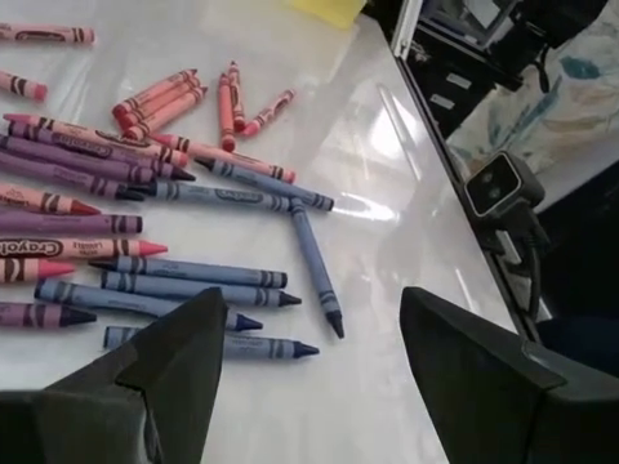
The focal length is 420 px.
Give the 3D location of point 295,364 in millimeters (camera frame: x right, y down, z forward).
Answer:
(-6, 59, 185)

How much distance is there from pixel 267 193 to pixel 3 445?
0.733ft

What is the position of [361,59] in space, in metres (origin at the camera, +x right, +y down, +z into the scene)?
(0.061, -0.207, 0.509)

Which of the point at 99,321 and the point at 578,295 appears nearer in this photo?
the point at 99,321

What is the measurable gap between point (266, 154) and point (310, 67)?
0.180m

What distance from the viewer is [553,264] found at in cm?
207.2

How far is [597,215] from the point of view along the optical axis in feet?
6.338

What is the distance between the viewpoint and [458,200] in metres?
0.377

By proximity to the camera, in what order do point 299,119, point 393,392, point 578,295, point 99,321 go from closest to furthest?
point 99,321 < point 393,392 < point 299,119 < point 578,295

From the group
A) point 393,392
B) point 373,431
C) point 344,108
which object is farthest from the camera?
point 344,108

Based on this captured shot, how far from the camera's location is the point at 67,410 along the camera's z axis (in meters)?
0.040

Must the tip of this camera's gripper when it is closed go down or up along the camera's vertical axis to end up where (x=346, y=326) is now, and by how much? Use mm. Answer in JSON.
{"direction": "down", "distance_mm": 28}

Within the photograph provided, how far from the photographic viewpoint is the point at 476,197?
0.356 meters

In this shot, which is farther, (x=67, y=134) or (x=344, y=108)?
(x=344, y=108)

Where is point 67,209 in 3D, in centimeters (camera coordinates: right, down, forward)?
(-10.7, -1.0, 17.5)

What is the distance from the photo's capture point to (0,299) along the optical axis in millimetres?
142

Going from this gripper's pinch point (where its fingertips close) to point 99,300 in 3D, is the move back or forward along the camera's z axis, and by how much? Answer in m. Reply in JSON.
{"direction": "forward", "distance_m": 0.042}

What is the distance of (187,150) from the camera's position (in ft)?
0.796

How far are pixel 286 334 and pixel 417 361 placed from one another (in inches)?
4.13

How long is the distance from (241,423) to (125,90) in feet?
0.721

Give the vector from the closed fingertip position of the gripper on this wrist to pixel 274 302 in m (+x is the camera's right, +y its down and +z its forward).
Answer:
(-0.018, 0.013, 0.087)

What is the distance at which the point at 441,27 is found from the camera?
2.355 feet

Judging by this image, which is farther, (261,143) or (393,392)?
(261,143)

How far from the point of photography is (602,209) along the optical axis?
191.9cm

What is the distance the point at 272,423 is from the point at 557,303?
2169 mm

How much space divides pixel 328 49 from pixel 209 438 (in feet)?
1.463

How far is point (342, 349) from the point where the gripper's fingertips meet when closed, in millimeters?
102
